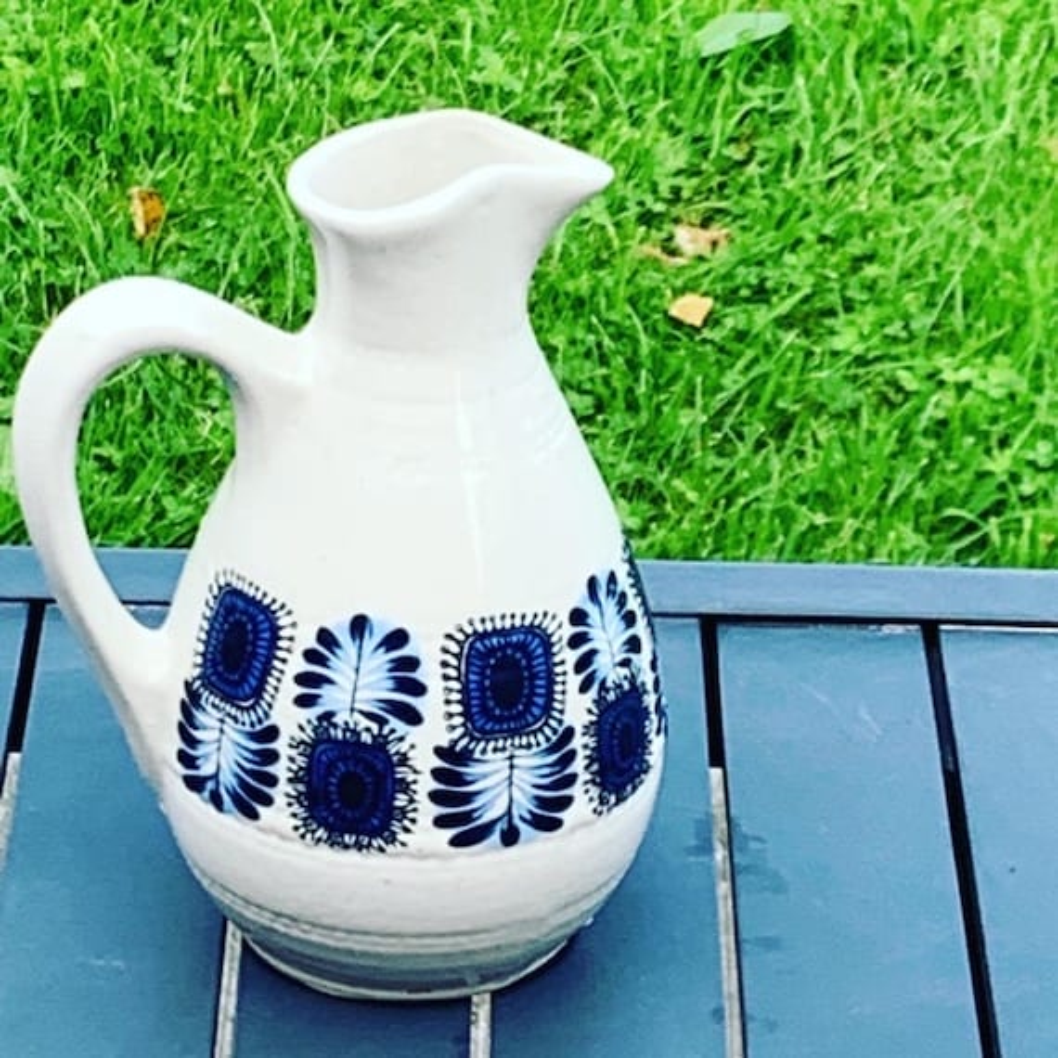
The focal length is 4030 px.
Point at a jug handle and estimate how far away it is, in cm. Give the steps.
Location: (56, 440)
Edges: (141, 771), (156, 281)
Span in the image = sqrt((156 - 141)^2 + (771 - 281)^2) = 490 px
True span: about 12.9 cm
Distance = focal length * true span / span in the image = 4030 * 12.9 / 490 = 106.1 cm
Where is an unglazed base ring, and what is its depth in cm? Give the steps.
Location: (398, 993)
Edges: (249, 945), (546, 964)
Span in the image = sqrt((546 - 249)^2 + (964 - 945)^2) = 298 px
True span: about 8.5 cm
Distance = focal length * true span / span in the image = 4030 * 8.5 / 298 = 114.9 cm
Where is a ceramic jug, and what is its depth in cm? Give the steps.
Location: (379, 580)
Edges: (342, 134), (416, 995)
Span in the image = sqrt((416 - 342)^2 + (995 - 134)^2) = 864 px
True span: about 23.0 cm
Distance = focal length * true span / span in the image = 4030 * 23.0 / 864 = 107.3 cm
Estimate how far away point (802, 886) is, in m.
1.200
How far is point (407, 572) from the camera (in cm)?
106.5
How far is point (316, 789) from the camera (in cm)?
107.6
